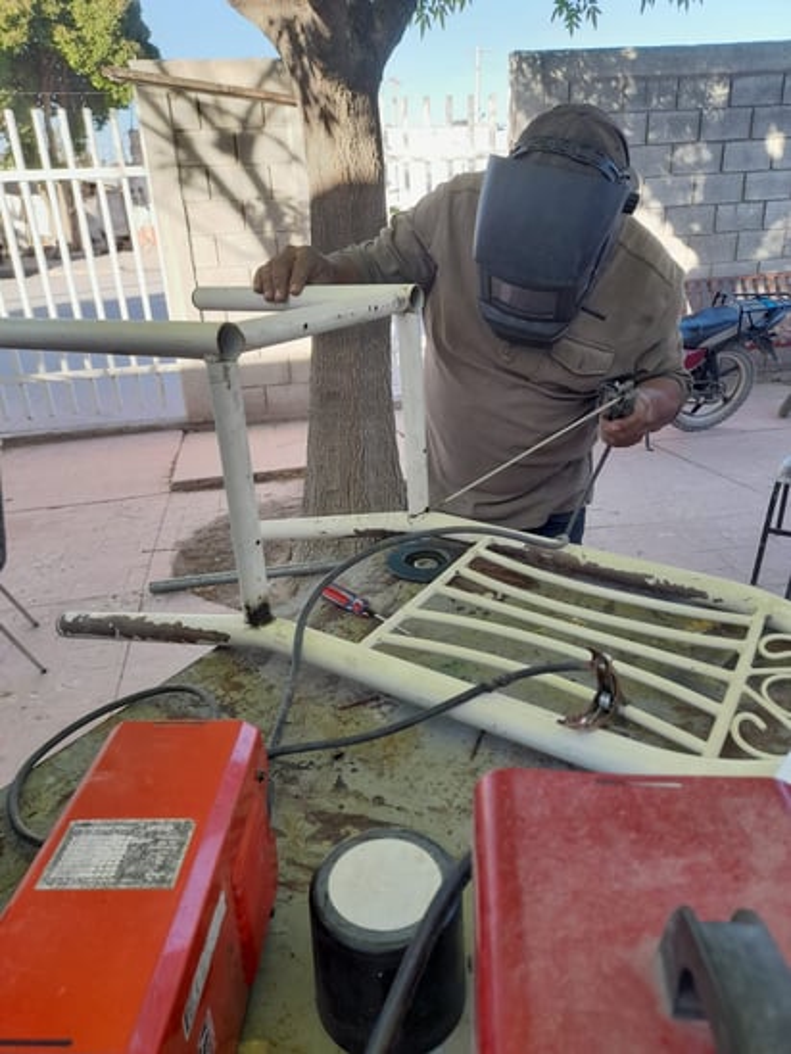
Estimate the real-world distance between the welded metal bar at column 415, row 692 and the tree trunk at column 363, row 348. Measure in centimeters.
183.2cm.
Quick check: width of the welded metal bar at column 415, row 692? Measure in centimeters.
4.1cm.
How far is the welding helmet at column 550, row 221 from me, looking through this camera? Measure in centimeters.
145.3cm.
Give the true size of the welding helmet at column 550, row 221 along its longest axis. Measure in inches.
14.3in.
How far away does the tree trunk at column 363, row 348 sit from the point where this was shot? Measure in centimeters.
288.2cm.
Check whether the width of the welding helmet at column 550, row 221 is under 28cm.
Yep.
